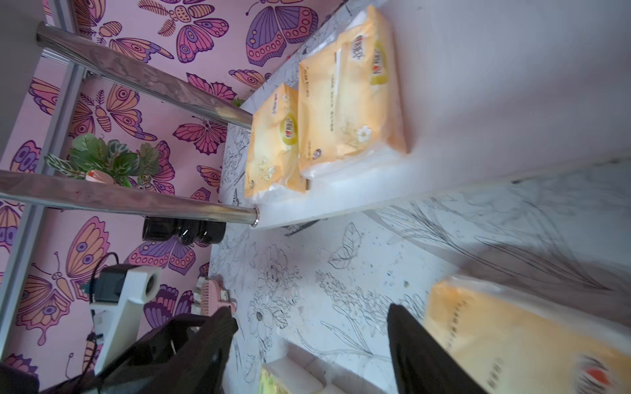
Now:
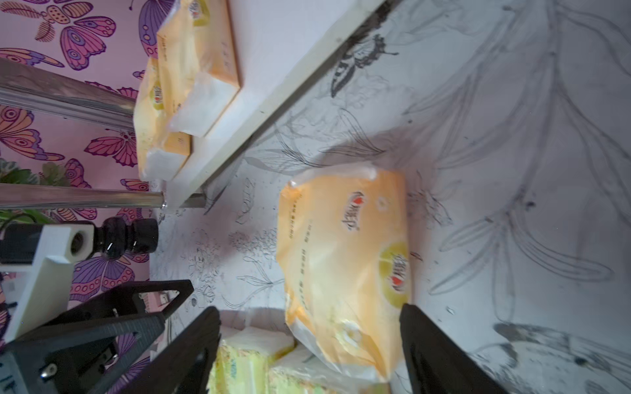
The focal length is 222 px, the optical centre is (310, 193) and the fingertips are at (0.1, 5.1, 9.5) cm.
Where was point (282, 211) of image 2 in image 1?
[435, 312]
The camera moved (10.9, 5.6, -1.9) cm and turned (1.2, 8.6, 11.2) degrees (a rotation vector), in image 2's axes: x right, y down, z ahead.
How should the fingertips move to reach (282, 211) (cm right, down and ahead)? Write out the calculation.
In image 1: (435, 312)
Lens distortion: small
With the camera's turn undone = (435, 312) rotated by (-1.2, -8.6, -11.2) degrees = (415, 287)
Shift in x = 415 - 282 = 133 px
Pixels from centre = 415 - 310 = 105 px
Depth = (focal length * move right - pixels from centre * move ahead) / shift = (222 * 10.9 - 105 * (-1.9)) / 133 = (2419.8 - (-199.5)) / 133 = 2619.3 / 133 = 19.7 cm
Right of the camera = (x - centre x) * depth / focal length = (282 - 310) * 19.7 / 222 = -2.5 cm
Down from the camera = (y - centre y) * depth / focal length = (211 - 193) * 19.7 / 222 = 1.6 cm
From the fingertips = (right, down, depth) - fingertips = (-2.5, 1.6, 19.7) - (0.1, 5.1, 9.5) = (-2.6, -3.5, 10.2) cm
Would closing now pinch that exact spot? no
